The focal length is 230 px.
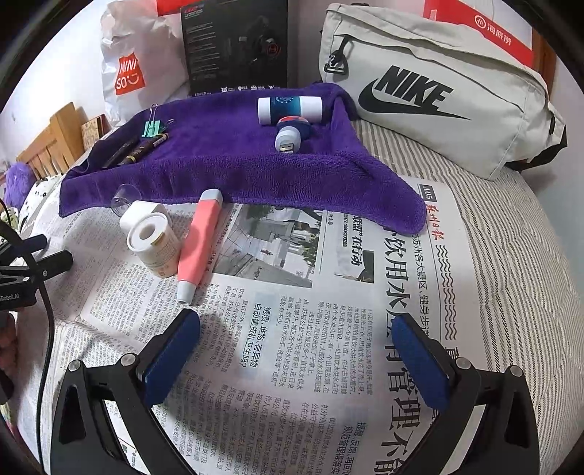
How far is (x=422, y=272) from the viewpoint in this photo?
0.126 metres

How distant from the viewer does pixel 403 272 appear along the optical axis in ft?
0.415

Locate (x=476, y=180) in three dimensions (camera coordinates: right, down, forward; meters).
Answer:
(0.228, -0.087, 0.208)

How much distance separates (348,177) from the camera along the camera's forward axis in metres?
0.137

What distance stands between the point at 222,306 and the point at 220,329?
0.044 ft

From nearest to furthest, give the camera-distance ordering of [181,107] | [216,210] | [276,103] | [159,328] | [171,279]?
[159,328], [171,279], [216,210], [276,103], [181,107]

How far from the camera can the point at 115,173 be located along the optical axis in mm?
144

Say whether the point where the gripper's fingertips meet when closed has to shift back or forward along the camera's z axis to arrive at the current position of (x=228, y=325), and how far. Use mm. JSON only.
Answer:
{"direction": "back", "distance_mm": 21}

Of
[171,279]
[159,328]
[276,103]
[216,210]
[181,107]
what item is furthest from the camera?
[181,107]

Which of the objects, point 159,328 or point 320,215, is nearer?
point 159,328

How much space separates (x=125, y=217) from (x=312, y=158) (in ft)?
0.446

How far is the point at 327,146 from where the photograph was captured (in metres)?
0.208

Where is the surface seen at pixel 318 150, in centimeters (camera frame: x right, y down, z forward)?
(2.1, -9.5, 20.3)

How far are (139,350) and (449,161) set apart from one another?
356 mm

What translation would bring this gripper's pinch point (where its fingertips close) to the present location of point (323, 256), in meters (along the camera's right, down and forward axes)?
(0.015, -0.032, 0.007)

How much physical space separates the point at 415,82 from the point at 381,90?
47 mm

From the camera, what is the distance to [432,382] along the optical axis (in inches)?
2.40

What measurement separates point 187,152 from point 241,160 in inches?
4.71

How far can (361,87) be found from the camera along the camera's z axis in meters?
0.232

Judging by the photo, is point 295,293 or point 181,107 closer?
point 295,293

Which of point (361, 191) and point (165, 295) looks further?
point (361, 191)

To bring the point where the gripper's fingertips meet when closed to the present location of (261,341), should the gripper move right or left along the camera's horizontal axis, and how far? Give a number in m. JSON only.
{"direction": "left", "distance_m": 0.018}

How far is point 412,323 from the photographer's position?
0.298 feet

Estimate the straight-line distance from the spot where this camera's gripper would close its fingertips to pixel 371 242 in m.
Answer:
0.064

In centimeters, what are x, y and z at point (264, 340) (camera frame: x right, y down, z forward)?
(-1.6, 4.5, 10.3)

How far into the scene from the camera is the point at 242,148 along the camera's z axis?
8.23 inches
